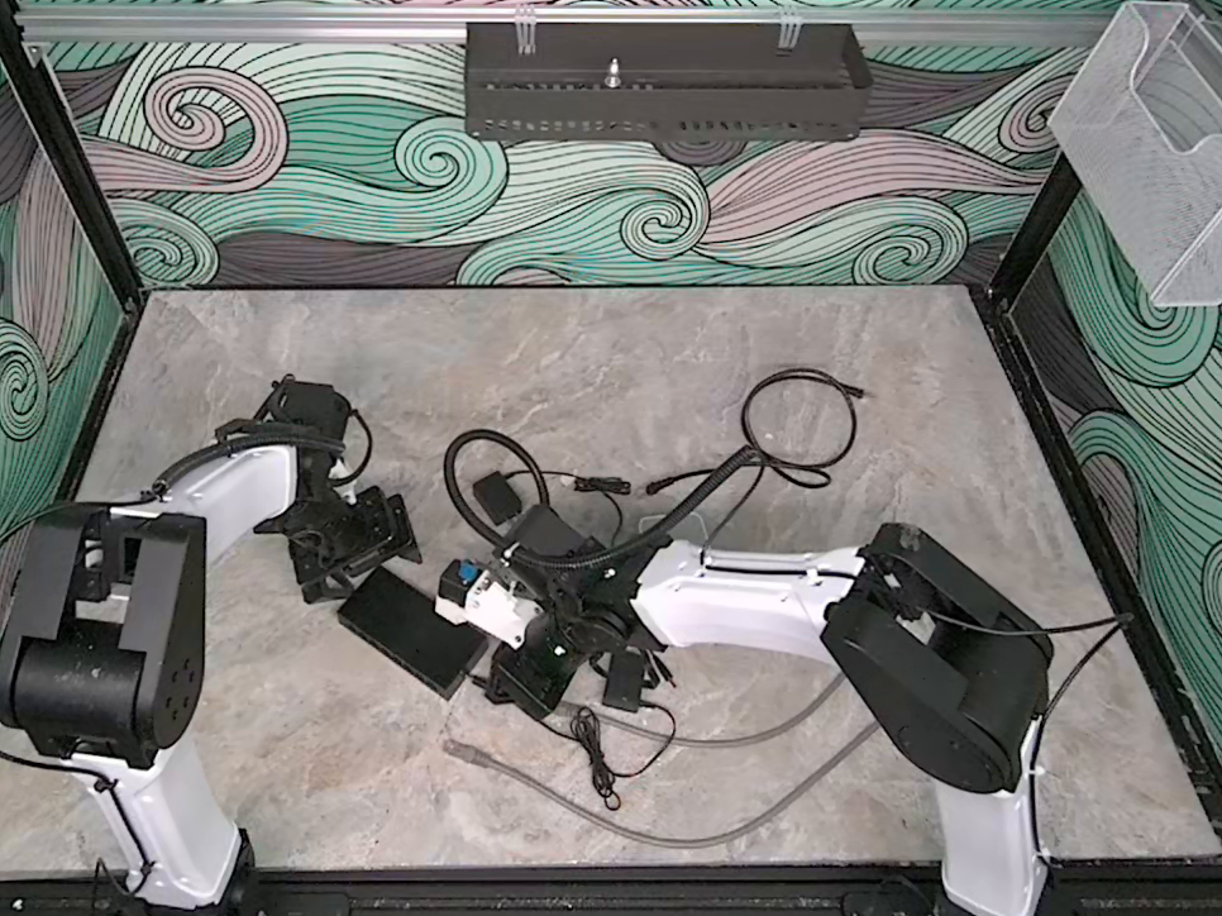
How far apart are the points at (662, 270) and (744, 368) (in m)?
0.185
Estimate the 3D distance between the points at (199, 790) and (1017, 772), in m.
0.501
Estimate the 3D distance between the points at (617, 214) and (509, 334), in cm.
21.4
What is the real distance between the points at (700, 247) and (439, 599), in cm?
64.6
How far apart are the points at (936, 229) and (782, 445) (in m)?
0.404
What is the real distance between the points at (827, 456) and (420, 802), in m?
0.587
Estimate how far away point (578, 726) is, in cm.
85.5
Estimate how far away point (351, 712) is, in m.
0.877
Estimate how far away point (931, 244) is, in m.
1.254
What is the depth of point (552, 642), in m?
0.781
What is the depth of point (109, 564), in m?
0.540
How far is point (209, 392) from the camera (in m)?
1.135
